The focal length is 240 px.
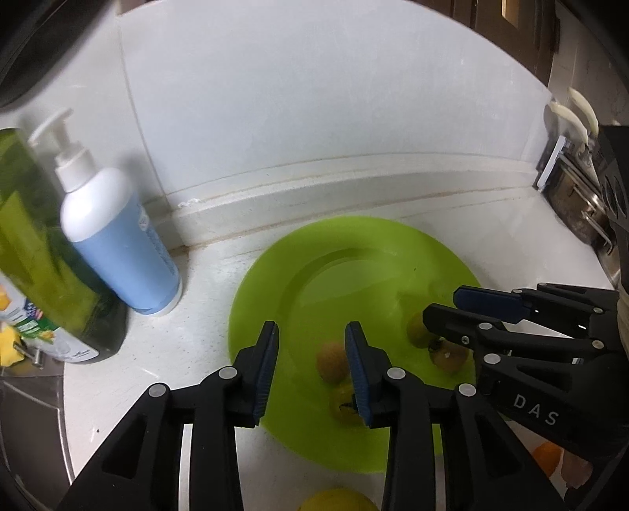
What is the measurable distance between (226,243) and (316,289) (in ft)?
0.36

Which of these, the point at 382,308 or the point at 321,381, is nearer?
the point at 321,381

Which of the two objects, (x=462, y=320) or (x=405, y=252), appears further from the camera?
(x=405, y=252)

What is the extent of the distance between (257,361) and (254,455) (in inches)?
4.02

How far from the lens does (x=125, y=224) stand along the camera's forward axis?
0.12 meters

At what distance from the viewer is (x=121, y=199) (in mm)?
109

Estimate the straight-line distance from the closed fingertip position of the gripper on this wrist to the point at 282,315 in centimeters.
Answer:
5.7

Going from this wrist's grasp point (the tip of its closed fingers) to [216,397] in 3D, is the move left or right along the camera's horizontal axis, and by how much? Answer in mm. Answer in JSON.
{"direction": "left", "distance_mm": 30}

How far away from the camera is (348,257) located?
0.725 feet

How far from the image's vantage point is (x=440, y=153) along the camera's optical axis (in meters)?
0.26

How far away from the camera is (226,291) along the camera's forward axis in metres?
0.21

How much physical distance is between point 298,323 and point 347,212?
149mm

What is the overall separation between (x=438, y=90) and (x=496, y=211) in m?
0.22

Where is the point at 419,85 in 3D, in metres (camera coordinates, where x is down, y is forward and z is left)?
(-0.188, 0.180, -0.112)

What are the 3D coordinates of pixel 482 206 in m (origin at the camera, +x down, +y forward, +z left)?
(-0.095, 0.300, -0.268)

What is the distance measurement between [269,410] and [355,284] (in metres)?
0.12

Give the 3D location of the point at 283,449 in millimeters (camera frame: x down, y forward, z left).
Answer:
(124, 130, 19)

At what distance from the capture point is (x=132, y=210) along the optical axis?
4.73 inches

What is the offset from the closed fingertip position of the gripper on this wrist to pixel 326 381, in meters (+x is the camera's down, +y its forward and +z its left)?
(0.045, 0.025, -0.011)

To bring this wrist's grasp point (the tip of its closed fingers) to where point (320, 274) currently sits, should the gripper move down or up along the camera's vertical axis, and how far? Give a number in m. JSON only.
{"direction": "up", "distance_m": 0.028}

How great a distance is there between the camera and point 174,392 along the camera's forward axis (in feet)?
0.23

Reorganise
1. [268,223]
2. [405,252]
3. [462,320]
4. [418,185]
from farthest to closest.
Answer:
[418,185], [268,223], [405,252], [462,320]

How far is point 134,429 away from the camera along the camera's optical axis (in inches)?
1.78

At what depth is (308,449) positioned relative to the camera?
0.12 meters

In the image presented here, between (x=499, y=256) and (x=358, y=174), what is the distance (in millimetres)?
207

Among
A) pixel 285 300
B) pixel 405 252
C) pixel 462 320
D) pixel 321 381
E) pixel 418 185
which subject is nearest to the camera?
pixel 462 320

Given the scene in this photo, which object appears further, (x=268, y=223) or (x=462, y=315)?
(x=268, y=223)
